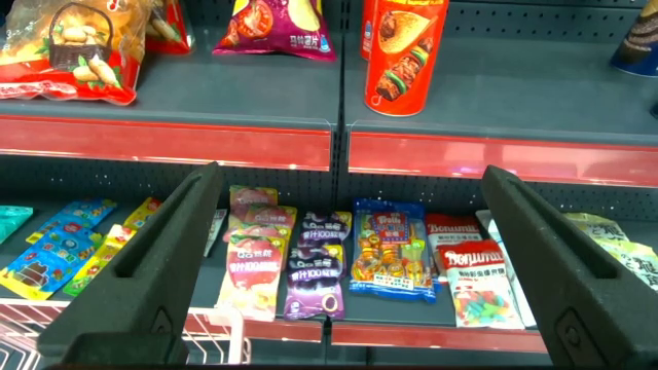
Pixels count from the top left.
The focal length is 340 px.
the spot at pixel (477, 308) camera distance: 62 centimetres.
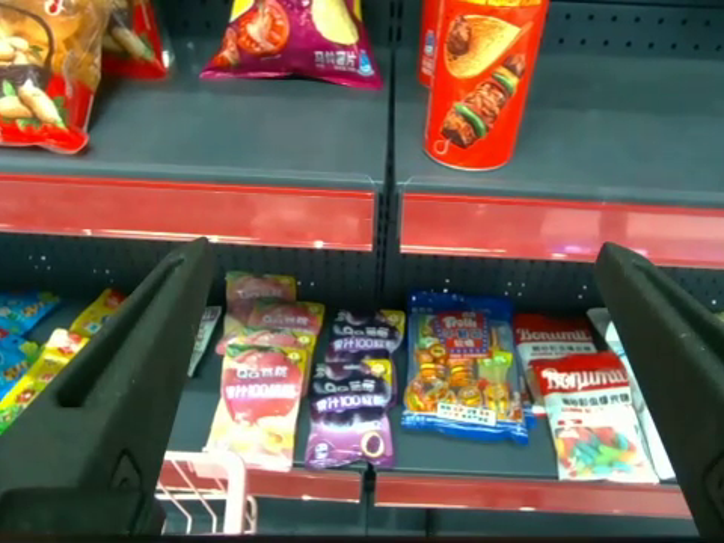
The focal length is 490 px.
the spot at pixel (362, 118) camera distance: 41 centimetres.
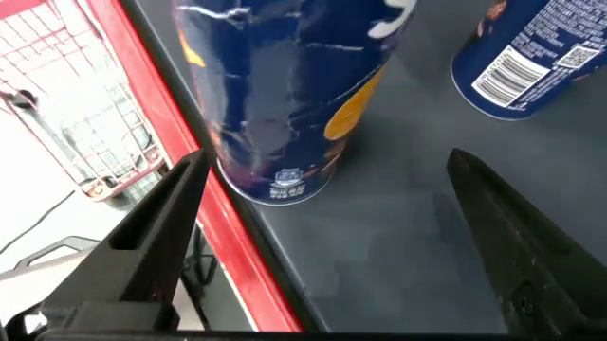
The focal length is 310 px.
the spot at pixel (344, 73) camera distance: 8 centimetres.
